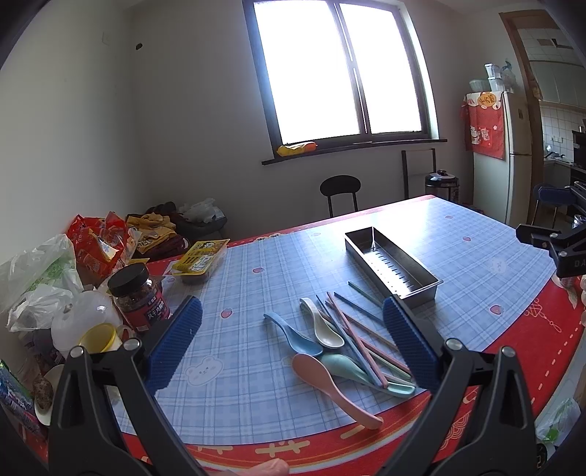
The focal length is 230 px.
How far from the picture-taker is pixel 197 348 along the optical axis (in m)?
0.34

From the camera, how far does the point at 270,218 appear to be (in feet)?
4.87

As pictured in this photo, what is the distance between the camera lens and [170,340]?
75 mm

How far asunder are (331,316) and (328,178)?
1241 millimetres

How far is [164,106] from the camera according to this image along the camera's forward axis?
1.12 meters

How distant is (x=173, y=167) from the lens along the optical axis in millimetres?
1265

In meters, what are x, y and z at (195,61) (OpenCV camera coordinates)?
(-0.644, -1.143, 1.053)

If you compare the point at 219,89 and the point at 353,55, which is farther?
the point at 353,55

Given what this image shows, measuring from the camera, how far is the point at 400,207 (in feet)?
2.50

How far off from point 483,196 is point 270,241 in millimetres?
1939

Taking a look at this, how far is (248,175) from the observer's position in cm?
137.6

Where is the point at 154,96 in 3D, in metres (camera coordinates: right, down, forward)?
(-0.919, -0.918, 1.072)

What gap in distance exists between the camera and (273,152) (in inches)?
54.04

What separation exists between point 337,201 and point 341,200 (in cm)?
2.7

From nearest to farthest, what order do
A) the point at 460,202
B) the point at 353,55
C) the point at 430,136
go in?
the point at 353,55 < the point at 430,136 < the point at 460,202

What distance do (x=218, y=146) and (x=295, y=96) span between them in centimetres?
63.3

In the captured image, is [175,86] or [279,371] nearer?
[279,371]
